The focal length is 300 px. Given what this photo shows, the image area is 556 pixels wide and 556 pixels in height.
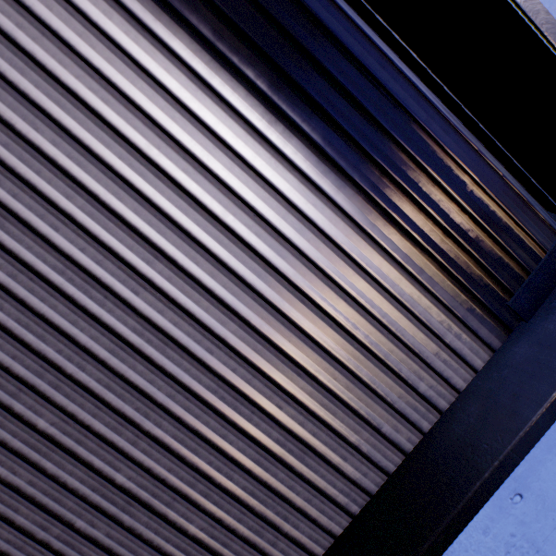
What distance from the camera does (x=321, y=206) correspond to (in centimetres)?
135

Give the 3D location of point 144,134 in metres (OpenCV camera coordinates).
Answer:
(-0.57, -0.62, 1.26)

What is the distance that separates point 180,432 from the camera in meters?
1.38

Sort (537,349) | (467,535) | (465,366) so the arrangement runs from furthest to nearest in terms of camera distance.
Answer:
(465,366) → (537,349) → (467,535)

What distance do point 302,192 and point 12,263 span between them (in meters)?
1.28

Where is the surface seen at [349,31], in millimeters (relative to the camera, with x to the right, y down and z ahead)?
(323, -1110, 1313)

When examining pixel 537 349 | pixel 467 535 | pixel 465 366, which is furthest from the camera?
pixel 465 366

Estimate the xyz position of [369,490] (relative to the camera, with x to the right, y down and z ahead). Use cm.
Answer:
(46, 106, 149)

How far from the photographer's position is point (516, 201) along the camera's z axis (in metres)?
1.45

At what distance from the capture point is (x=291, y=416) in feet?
4.66

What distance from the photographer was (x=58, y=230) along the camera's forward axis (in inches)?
49.8

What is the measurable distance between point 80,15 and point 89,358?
1.44 m

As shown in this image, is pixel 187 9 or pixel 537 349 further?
pixel 537 349

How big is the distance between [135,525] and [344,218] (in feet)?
5.68

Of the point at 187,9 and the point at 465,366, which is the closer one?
the point at 187,9

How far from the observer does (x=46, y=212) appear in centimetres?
126

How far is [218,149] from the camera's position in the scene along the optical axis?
1.29m

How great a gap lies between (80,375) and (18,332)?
318mm

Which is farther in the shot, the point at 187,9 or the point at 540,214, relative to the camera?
the point at 540,214

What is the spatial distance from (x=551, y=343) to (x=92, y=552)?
2284 mm

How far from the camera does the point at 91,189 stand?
126 centimetres

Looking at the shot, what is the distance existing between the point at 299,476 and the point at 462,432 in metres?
0.78

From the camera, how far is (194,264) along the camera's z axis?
1.32 metres
